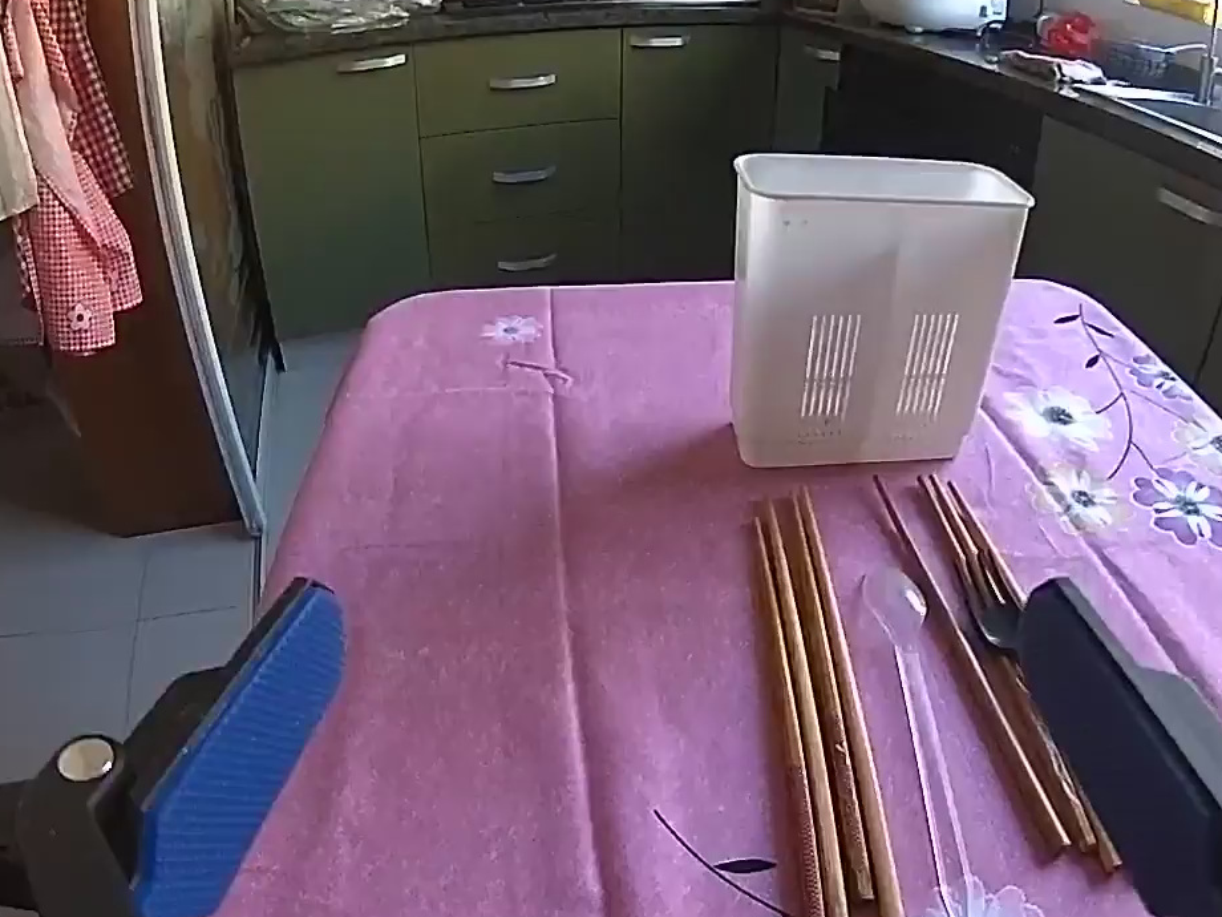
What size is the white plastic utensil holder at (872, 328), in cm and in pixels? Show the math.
Real size: about 16.5 cm
Opposite edges: (876, 464), (884, 159)
Size in the image = sqrt((884 - 876)^2 + (464 - 159)^2) = 305 px
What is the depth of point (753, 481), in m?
0.43
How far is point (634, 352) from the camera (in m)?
0.54
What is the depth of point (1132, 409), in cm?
49.5
